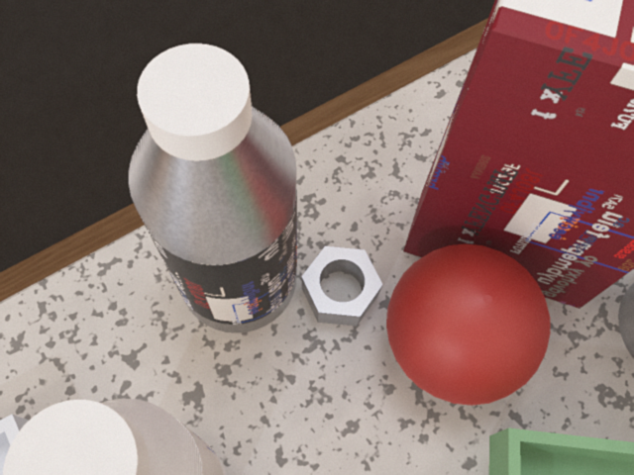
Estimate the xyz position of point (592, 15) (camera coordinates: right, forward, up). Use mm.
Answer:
(75, 178, 60)

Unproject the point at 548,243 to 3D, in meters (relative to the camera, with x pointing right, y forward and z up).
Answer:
(0.095, 0.268, -0.003)

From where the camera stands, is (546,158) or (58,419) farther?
(546,158)

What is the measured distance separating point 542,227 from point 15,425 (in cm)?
22.7

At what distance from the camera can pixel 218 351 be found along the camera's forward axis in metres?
0.301

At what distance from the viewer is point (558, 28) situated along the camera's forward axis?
0.176 m

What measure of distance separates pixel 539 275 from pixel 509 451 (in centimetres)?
8.1

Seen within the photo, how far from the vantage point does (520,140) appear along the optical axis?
0.214m

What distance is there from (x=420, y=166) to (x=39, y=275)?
0.759 metres

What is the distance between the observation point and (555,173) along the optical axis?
0.224 metres

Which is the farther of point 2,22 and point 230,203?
point 2,22

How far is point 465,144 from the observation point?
0.226 meters

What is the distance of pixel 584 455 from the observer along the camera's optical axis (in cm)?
28.1

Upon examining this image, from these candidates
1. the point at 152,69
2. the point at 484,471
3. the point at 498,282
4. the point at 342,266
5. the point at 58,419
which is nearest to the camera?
the point at 58,419

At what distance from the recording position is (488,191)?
0.812 ft

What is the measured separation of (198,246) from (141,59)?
0.602 m

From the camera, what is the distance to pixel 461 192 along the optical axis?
0.255 metres
